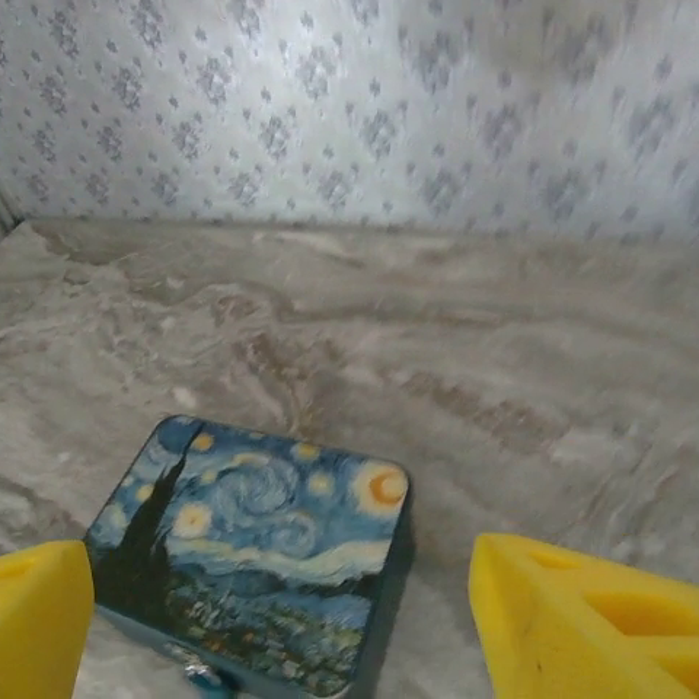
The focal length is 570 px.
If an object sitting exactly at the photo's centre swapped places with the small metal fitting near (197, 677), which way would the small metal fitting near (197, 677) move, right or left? right
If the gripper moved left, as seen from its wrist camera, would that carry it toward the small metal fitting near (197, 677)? yes
